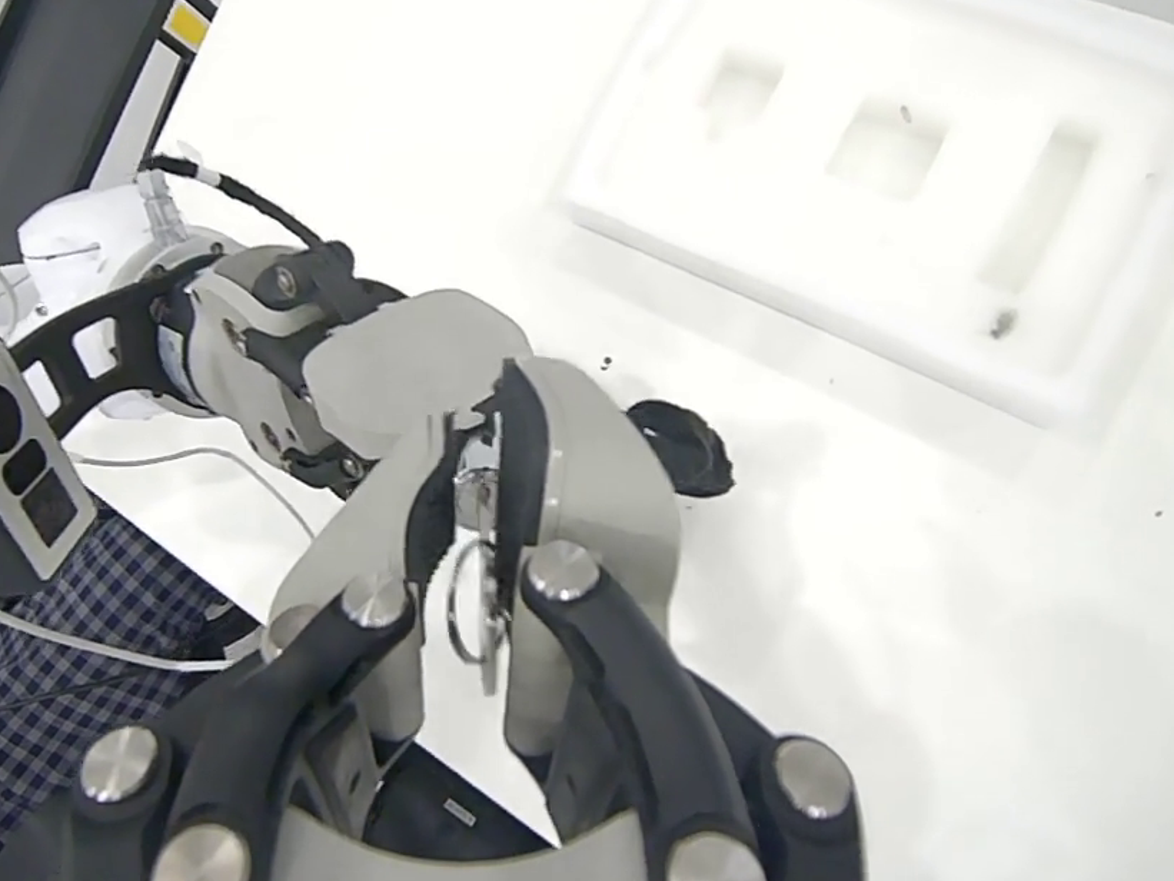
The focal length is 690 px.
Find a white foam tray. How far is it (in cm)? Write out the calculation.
Position in the image: (947, 168)
Edge pixels: (640, 24), (1168, 256)
Size in the image = sqrt((1168 - 640)^2 + (256 - 24)^2) = 577 px
True size: about 31.9 cm
Distance from the camera = focal length * true size / size in the image = 690 * 31.9 / 577 = 38.1 cm
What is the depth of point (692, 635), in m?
0.416
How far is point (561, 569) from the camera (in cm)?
8.6
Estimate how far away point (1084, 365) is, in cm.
32.8
